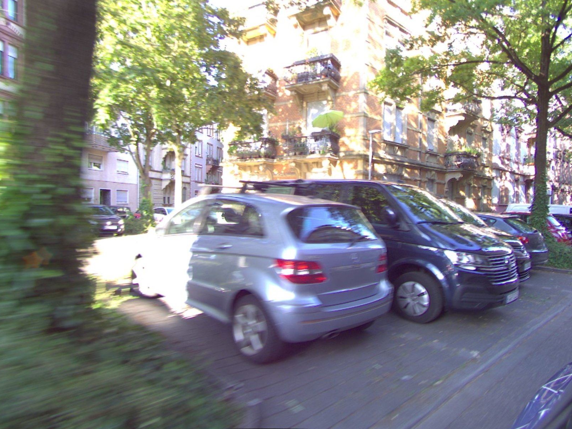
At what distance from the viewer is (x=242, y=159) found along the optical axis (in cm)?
1845

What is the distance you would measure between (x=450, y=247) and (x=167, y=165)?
137 ft

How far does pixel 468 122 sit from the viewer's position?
2330 cm

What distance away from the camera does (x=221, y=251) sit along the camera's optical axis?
3826 mm

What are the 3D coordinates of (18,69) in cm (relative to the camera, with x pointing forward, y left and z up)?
(202, 159, 83)

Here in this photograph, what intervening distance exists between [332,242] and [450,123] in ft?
72.1

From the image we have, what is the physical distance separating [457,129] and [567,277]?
1705 cm

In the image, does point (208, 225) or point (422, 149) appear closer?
point (208, 225)

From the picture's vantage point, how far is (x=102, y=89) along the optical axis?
244 centimetres

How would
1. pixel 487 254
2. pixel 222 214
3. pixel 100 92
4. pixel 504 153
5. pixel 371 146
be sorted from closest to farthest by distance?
pixel 100 92, pixel 222 214, pixel 487 254, pixel 371 146, pixel 504 153

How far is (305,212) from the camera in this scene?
3348 mm

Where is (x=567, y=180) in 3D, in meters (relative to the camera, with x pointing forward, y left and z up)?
(45.03, -34.25, 4.03)

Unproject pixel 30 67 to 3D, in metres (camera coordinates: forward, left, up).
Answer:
(2.04, 1.53, 0.85)

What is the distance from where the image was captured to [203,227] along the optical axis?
169 inches

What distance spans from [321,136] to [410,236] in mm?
12121

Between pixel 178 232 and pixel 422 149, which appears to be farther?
pixel 422 149

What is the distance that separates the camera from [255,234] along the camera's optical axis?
3.52m

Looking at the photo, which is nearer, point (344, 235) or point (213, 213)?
point (344, 235)

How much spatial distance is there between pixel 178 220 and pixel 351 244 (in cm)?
247

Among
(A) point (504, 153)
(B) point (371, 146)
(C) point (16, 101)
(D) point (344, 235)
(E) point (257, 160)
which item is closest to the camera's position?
(C) point (16, 101)

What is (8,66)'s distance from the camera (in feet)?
6.47

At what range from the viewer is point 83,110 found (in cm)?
227

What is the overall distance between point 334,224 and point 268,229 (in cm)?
107
